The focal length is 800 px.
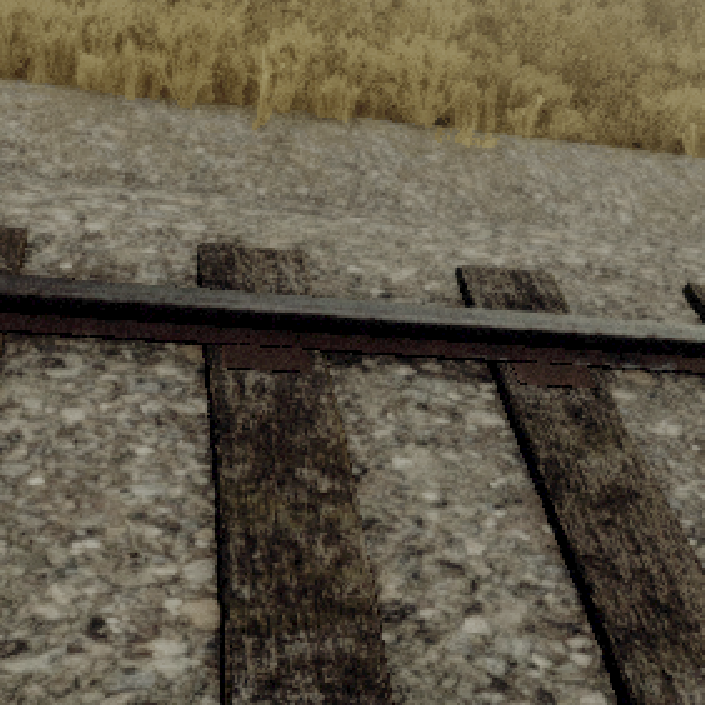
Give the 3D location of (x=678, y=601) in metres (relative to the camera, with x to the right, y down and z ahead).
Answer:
(1.05, 0.77, 3.06)

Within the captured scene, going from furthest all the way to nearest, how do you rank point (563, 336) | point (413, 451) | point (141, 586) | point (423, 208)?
point (423, 208) > point (563, 336) > point (413, 451) > point (141, 586)

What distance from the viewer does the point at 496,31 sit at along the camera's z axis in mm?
7102

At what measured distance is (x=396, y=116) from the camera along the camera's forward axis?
577 centimetres

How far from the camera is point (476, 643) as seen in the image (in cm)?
281

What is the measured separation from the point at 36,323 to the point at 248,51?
9.98 ft

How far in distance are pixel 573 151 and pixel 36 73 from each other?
138 inches

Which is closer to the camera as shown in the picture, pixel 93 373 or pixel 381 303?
pixel 93 373

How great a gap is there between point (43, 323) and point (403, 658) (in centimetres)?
164

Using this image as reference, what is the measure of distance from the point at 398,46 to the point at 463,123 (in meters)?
0.77

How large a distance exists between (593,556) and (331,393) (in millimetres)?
1033

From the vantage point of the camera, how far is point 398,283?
147 inches

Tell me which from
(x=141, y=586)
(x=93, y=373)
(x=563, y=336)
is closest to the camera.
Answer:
(x=141, y=586)

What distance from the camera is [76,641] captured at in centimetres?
243

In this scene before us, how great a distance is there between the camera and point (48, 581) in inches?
98.3

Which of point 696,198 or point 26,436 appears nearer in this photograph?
point 26,436

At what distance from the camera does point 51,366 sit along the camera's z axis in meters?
2.93

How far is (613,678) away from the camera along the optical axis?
2.87 meters

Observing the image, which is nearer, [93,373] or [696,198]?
[93,373]

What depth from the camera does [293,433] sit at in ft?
9.85

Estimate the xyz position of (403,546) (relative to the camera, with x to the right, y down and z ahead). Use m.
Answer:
(0.15, 0.61, 2.94)

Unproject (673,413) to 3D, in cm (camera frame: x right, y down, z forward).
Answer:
(132, 21, 370)

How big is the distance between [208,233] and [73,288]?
0.86 meters
